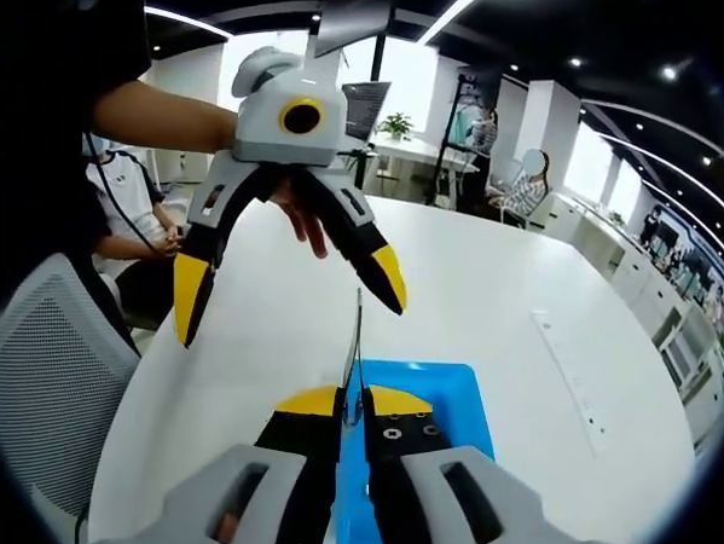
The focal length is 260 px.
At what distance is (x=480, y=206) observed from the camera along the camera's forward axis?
223.1 centimetres

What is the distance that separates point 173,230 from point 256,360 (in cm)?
76.8

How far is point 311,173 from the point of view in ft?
0.59

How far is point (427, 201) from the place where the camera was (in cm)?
234.4

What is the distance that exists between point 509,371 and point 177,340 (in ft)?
1.38

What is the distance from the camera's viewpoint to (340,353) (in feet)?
0.91

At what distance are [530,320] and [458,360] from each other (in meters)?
0.20

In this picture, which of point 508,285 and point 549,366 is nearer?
point 549,366

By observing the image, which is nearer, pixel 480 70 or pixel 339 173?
pixel 339 173

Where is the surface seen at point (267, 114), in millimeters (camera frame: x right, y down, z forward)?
(-57, -97, 127)

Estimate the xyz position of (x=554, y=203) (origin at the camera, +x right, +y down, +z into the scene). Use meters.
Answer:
(2.684, -0.951, 2.736)

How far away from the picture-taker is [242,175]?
0.15m

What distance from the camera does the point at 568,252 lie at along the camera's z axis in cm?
74.7

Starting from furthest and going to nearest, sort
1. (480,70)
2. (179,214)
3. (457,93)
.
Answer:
(457,93) → (480,70) → (179,214)

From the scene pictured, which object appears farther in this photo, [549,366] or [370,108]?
[370,108]

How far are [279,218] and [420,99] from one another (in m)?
3.98

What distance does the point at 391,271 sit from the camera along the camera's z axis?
0.18 meters

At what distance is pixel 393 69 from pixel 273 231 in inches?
160.94

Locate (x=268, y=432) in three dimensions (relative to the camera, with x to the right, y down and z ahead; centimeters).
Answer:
(-2.9, 5.0, 6.5)

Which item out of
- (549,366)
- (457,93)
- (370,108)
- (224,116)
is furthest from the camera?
(457,93)

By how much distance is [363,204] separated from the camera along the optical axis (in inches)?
7.60

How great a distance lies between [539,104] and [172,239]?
4.63m

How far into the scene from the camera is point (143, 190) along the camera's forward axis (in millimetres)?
644
